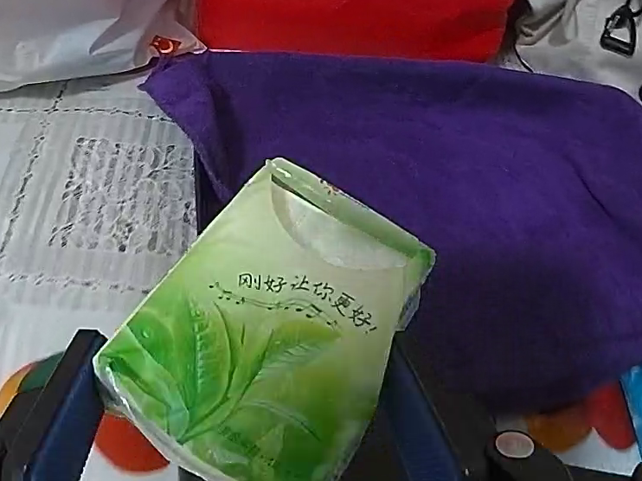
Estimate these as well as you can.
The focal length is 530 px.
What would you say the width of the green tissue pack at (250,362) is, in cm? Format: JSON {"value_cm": 5.0}
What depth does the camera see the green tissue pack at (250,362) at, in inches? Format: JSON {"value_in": 3.9}
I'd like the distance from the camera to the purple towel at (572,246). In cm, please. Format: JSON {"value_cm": 27.7}
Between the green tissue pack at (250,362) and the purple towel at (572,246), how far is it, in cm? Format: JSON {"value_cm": 26.5}
